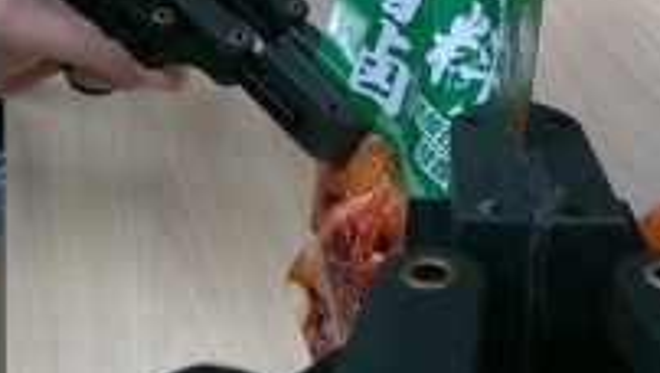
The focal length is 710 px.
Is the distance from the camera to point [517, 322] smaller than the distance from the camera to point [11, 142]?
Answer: yes
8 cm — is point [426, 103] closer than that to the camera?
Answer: no
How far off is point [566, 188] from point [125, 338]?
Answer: 25.4 cm
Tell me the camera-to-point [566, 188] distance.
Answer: 8.0 cm
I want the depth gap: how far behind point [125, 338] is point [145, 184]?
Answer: 5.0 cm
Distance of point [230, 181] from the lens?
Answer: 33.9 cm
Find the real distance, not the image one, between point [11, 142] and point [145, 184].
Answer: 9.5 cm
